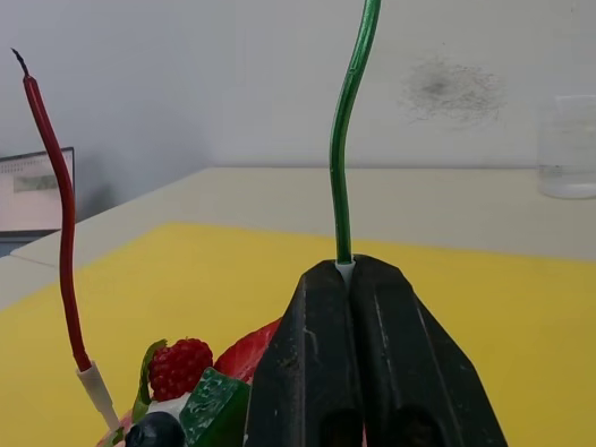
Tell me which of the point at <407, 61> and the point at <239, 371> sits nearer to the lens.
=> point at <239, 371>
Tell me which of the point at <36, 180> and the point at <379, 367> sits nearer to the lens.
=> point at <379, 367>
Tell me which of the point at <430, 349> and the point at <141, 383> sits nearer to the lens.
=> point at <430, 349>
For the log: distance between the point at <400, 289> and the point at <141, 383>? Use inches. Digits only.
=> 3.0
What's the straight distance from the point at <430, 349> over to the point at <239, 371>? Use inches. Digits only.
=> 2.7
What's the straight distance from the point at <379, 367> over to the point at <407, 61>? Use inches. Digits only.
=> 23.2
distance from camera to the point at <400, 289>? Use inches. Digits only.
=> 3.1
